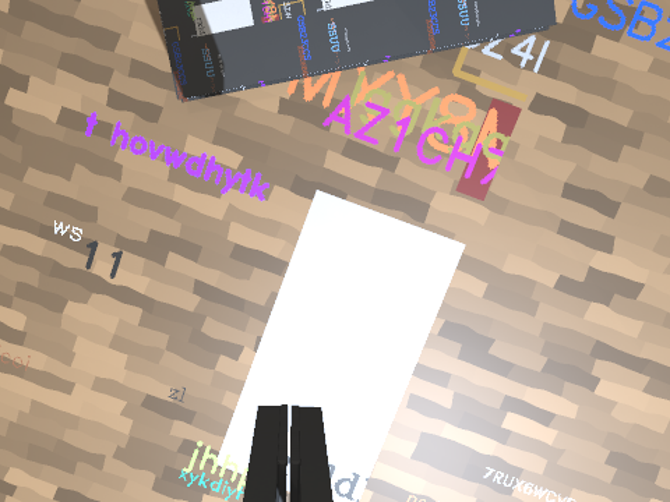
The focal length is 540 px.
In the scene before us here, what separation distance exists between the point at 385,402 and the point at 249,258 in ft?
0.364

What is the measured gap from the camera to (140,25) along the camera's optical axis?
0.274 meters

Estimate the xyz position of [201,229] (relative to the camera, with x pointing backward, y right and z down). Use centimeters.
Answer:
(-28.8, -7.3, -1.2)

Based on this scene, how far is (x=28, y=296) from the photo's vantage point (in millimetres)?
289

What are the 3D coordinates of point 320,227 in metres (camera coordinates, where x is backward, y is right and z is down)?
(-0.290, -0.008, -0.012)

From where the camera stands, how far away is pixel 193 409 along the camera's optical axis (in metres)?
0.300

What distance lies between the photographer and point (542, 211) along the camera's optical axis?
0.958ft

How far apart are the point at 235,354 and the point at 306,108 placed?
0.141m

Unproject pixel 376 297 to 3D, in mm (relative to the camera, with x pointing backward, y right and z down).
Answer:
(-295, 22, 26)

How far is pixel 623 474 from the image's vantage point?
0.312 m

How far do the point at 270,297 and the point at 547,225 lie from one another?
0.153m

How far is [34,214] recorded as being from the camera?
0.284 meters

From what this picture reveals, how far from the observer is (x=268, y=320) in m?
0.295

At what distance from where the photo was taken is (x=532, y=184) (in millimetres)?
290

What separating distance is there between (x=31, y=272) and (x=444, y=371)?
0.237 meters

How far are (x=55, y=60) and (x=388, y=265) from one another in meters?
0.210

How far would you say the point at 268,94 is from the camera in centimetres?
28.0

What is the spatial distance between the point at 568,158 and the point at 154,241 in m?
0.225
